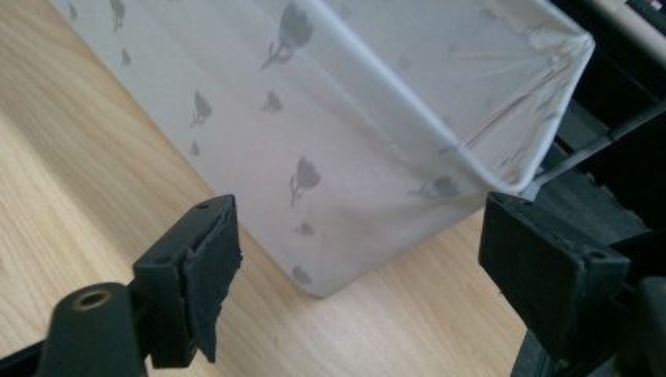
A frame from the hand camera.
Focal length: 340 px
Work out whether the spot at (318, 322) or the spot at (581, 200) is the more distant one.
spot at (581, 200)

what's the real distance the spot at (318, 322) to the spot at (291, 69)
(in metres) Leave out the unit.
0.201

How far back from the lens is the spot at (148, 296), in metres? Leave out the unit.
0.064

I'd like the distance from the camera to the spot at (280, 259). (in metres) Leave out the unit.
0.273

